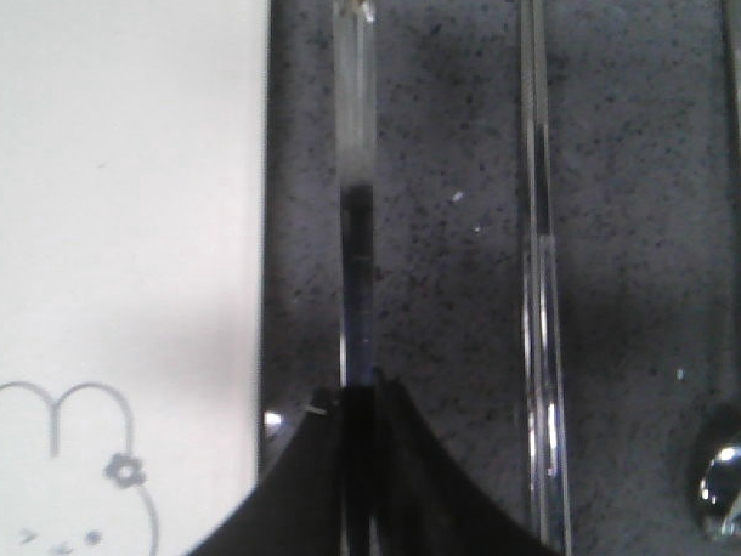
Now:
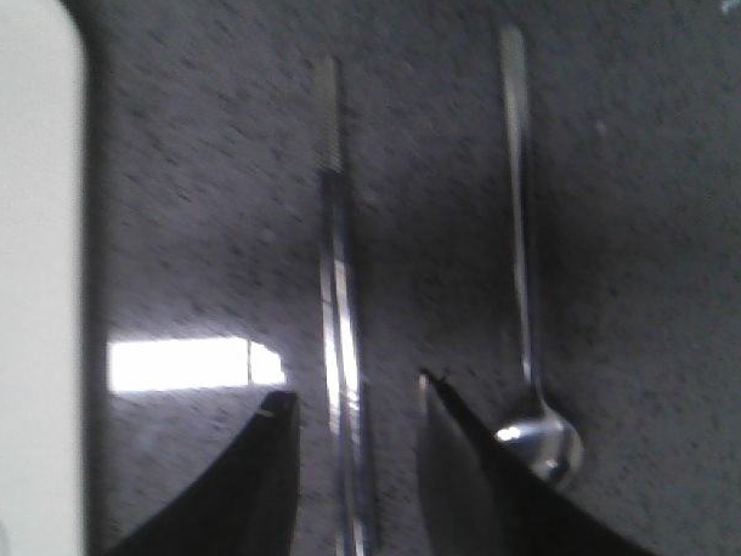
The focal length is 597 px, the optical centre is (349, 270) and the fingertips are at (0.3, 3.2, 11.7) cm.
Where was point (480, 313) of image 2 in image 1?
[691, 308]
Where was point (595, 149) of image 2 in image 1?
out of view
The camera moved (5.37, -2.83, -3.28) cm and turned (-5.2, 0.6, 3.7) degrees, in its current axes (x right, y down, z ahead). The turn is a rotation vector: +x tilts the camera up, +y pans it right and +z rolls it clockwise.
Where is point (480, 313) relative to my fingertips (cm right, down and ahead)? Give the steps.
Same point in image 1: (691, 308)
Lens distortion: small
Without the rotation = (691, 308) rotated by (5.2, -0.6, -3.7) degrees = (683, 232)
Parallax in x = 683 - 480 = 203 px
Pixels from centre = 683 - 349 = 334 px
Depth = (focal length · move right - pixels from centre · move ahead) / parallax = (597 · 5.37 - 334 · (-3.28)) / 203 = (3205.89 - (-1095.52)) / 203 = 4301.41 / 203 = 21.2 cm
Right of the camera = (x - centre x) · depth / focal length = (480 - 349) · 21.2 / 597 = 4.7 cm
Down from the camera = (y - centre y) · depth / focal length = (313 - 270) · 21.2 / 597 = 1.5 cm
From the fingertips = (right, down, depth) - fingertips = (4.7, 1.5, 21.2) - (0.3, 3.2, 11.7) = (4.4, -1.7, 9.5) cm
Between the fingers? no
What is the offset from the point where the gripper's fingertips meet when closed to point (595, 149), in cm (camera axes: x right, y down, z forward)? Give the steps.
Same point in image 1: out of view, so can't triangulate
Depth by eye ≈ 21.3 cm
Right of the camera = (x - centre x) · depth / focal length = (595 - 349) · 21.3 / 597 = 8.8 cm
Down from the camera = (y - centre y) · depth / focal length = (149 - 270) · 21.3 / 597 = -4.3 cm
From the fingertips = (right, down, depth) - fingertips = (8.8, -4.3, 21.3) - (0.3, 3.2, 11.7) = (8.5, -7.5, 9.6) cm
Between the fingers? no
